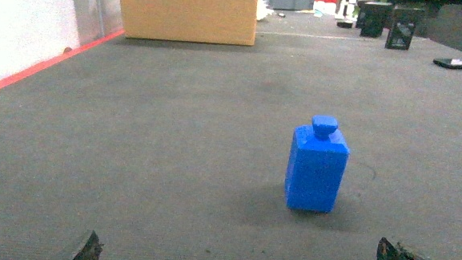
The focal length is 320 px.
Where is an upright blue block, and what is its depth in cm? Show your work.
Location: (316, 166)
Opposite edges: (308, 210), (326, 116)
Size in pixels = √((326 − 308)² + (210 − 116)²) = 96 px
Real size ≈ 9.4 cm
Distance from the camera = focal length × real size / size in pixels = 320 × 9.4 / 96 = 31.3 cm
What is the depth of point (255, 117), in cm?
53.8
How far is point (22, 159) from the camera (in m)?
0.397
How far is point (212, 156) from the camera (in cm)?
41.6
